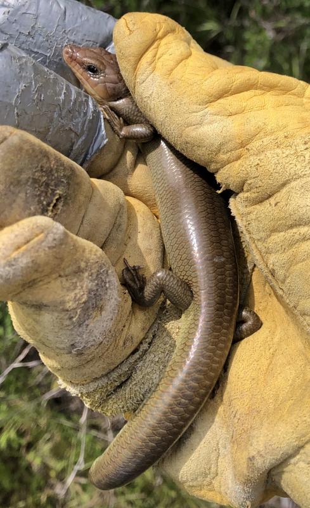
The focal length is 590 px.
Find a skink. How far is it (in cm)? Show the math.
Position in the image: (180, 286)
Endpoints: (111, 54), (177, 439)
Span in pixels = sqrt((177 - 111)^2 + (439 - 54)^2) = 391 px
Actual span ≈ 14.5 cm
Depth = focal length * actual span / span in pixels = 590 * 14.5 / 391 = 21.9 cm
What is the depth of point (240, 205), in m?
0.190
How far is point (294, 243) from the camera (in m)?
0.176
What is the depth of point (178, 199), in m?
0.229
